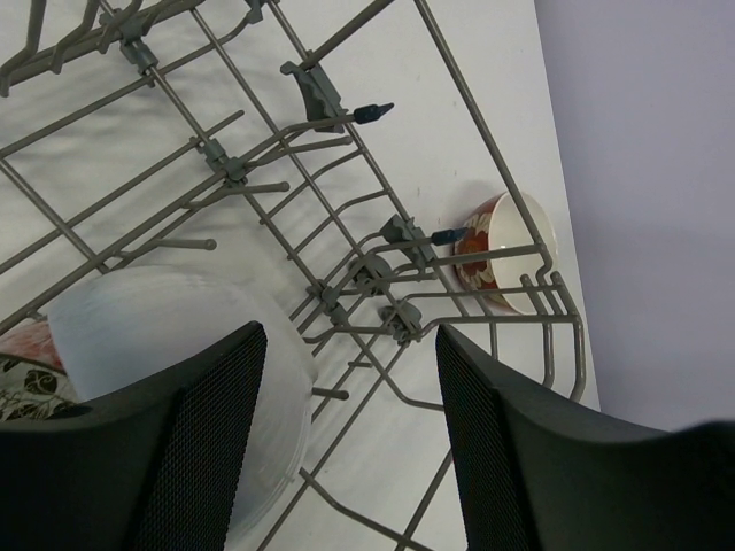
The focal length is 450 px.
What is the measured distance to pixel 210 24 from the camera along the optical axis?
299mm

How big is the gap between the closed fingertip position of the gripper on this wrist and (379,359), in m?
0.22

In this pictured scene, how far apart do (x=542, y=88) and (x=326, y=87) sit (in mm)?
436

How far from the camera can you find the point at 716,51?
49.6cm

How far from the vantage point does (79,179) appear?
0.798 feet

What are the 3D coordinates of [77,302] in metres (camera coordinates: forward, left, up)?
(0.139, 0.090, -0.008)

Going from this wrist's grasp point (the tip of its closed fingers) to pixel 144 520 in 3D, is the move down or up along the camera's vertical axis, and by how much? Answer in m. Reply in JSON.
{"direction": "down", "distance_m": 0.022}

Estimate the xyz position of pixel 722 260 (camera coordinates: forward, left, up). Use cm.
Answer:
(51.7, -41.6, 2.1)

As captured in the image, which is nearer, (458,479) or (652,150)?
(458,479)

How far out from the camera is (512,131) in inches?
20.67

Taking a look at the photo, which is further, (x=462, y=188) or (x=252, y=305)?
(x=462, y=188)

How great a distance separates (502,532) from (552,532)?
19mm

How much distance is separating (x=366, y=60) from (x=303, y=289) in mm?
213

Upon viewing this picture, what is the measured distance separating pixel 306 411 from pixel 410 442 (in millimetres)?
236

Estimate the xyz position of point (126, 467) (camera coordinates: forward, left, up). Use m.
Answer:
(0.067, 0.036, -0.029)

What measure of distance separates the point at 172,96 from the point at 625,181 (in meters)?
0.56

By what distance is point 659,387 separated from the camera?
0.59 m

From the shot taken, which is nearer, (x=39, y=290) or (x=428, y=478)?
(x=39, y=290)

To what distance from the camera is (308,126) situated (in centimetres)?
27.0

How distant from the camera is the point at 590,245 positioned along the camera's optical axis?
62.5 cm

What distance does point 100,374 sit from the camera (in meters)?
0.12

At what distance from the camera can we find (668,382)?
0.58 meters

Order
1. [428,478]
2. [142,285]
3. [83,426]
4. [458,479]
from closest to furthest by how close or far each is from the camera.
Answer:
[83,426] → [458,479] → [142,285] → [428,478]

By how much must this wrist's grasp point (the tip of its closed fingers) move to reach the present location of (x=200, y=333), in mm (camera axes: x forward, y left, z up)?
(-6, 47, 0)

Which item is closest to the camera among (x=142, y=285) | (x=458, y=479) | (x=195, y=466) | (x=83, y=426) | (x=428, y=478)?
(x=83, y=426)

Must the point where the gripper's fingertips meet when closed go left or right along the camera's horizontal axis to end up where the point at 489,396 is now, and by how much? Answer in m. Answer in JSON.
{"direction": "right", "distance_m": 0.030}

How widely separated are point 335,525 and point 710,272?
51.2cm
